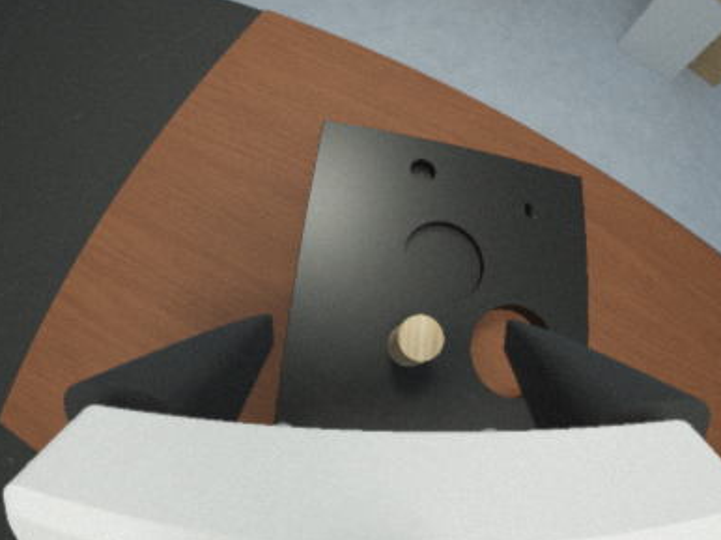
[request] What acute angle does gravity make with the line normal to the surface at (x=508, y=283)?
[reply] ~0°
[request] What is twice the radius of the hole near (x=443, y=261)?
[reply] ~46 millimeters
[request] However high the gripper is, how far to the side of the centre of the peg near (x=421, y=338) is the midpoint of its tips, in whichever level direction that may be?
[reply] ~25 millimeters
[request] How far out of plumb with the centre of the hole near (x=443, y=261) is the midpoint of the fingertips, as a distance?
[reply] ~68 millimeters
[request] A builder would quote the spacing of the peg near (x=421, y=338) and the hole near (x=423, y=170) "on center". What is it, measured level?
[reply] ~100 millimeters
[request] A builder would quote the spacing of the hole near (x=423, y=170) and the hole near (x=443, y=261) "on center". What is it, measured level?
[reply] ~55 millimeters
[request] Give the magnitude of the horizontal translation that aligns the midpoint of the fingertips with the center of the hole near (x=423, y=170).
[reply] ~111 millimeters
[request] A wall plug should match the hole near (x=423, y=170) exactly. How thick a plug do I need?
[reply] ~15 millimeters
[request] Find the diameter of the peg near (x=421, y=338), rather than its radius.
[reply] ~21 millimeters
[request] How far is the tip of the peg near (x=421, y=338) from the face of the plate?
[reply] ~25 millimeters
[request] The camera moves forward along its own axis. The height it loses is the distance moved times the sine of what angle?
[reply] ~71°
